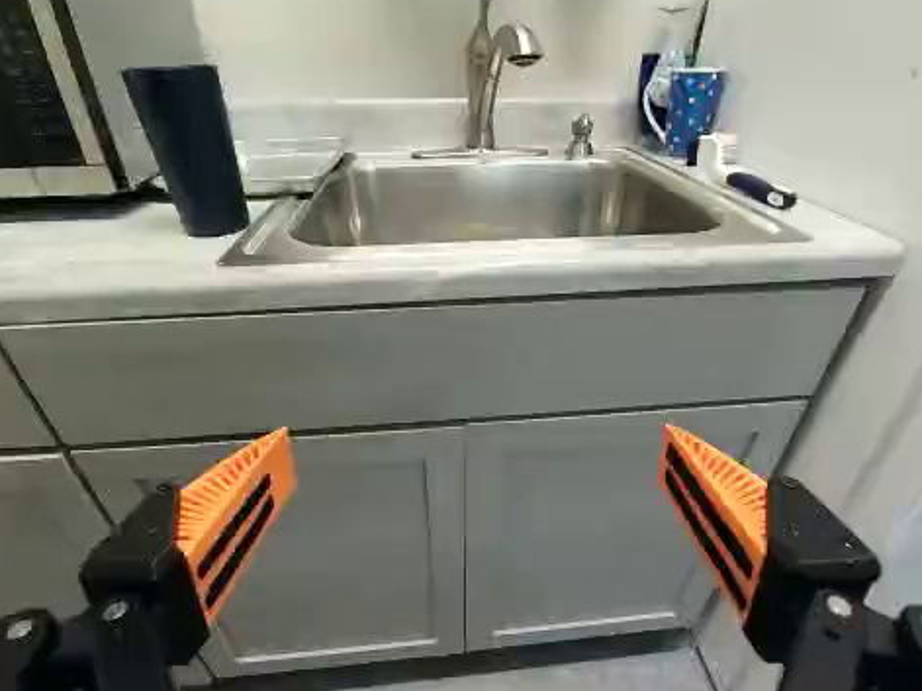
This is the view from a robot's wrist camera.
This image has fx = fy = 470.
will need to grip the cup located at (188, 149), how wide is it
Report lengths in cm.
Around 8.1 centimetres
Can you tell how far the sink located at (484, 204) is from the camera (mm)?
Around 892 millimetres
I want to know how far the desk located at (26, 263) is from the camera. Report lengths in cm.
Around 48.7 centimetres
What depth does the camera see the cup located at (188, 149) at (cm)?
Around 49.2 centimetres
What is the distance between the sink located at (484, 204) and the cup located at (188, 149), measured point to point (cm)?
Around 51.7 centimetres
